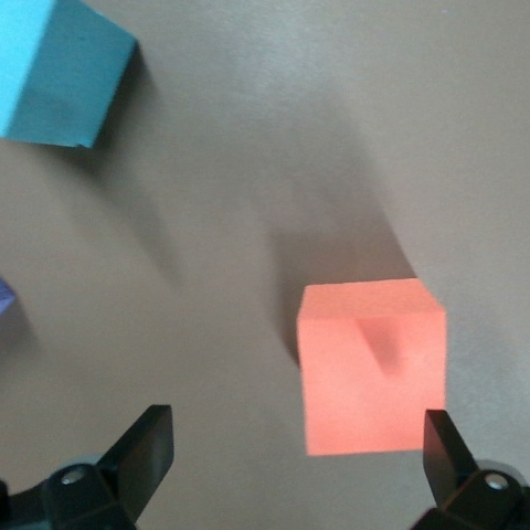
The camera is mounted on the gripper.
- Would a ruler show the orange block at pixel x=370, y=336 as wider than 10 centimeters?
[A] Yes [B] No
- [B] No
